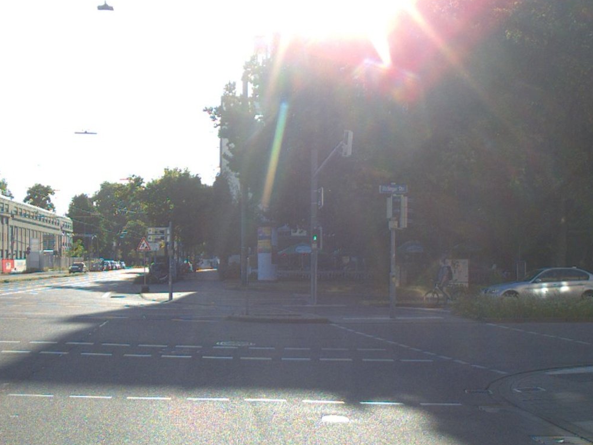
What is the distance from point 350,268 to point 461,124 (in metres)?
30.4

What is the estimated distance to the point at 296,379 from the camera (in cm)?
1334

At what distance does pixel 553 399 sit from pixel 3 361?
324 inches

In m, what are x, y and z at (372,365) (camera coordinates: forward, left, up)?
(15.34, -1.22, -2.20)

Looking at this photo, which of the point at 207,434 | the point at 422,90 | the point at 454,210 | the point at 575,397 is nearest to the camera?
the point at 207,434

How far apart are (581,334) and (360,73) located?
2535cm

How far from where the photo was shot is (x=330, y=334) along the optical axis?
21090 millimetres

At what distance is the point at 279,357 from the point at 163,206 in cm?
6178

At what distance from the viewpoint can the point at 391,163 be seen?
4311 cm

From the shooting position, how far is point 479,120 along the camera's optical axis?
41949mm

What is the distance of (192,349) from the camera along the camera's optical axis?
56.9 ft

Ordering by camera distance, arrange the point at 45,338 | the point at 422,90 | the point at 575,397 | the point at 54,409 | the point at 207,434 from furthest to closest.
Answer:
the point at 422,90 → the point at 45,338 → the point at 575,397 → the point at 54,409 → the point at 207,434

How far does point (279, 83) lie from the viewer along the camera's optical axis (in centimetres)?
4979

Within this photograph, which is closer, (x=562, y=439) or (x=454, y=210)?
(x=562, y=439)

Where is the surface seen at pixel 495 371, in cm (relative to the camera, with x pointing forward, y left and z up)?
(1490, -309, -220)

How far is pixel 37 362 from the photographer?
574 inches

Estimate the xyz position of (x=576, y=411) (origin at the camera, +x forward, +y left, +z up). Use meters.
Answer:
(10.75, -3.13, -2.01)

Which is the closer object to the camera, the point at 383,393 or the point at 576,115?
the point at 383,393

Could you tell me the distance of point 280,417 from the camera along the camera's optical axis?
9.99 metres

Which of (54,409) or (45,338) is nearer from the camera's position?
(54,409)

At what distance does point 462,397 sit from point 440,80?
34.8 meters

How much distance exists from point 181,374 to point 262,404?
3.18m

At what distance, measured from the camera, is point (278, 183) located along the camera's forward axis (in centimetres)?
5165
